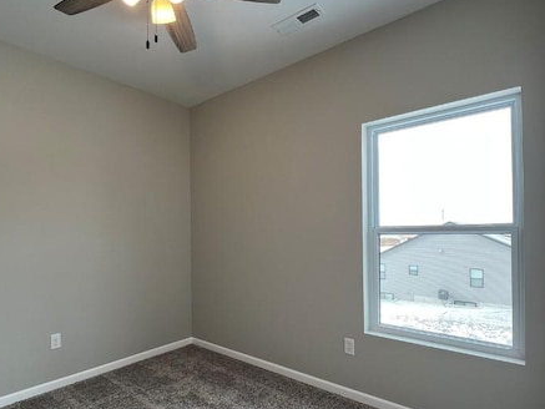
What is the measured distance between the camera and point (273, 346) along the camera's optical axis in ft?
10.0

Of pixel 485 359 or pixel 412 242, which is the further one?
pixel 412 242

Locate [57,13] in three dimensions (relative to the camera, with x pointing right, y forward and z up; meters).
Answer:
(-1.44, 2.27, 1.27)

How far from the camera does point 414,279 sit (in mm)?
2449

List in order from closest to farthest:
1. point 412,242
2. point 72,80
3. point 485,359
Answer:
1. point 485,359
2. point 412,242
3. point 72,80

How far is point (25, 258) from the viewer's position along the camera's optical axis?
253 centimetres

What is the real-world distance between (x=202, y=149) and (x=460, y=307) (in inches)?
112

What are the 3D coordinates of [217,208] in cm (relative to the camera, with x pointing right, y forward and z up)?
(-61, 362, -6)

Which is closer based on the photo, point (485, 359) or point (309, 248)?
point (485, 359)

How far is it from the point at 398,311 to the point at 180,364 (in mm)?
2070

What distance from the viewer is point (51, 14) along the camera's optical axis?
2284 mm

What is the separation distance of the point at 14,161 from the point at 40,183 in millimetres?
241

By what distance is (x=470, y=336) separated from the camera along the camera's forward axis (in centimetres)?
221

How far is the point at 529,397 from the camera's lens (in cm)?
193

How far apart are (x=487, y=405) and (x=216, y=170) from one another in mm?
2944

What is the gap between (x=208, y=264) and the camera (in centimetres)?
367

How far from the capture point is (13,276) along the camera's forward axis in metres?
2.44

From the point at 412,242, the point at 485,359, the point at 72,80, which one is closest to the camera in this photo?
the point at 485,359

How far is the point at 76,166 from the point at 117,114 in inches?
27.0

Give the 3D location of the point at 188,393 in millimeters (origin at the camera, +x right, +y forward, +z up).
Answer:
(-679, 2561, -1524)

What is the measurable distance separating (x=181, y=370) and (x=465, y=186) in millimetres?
2749

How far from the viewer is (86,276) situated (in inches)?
114

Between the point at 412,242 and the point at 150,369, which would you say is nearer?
the point at 412,242
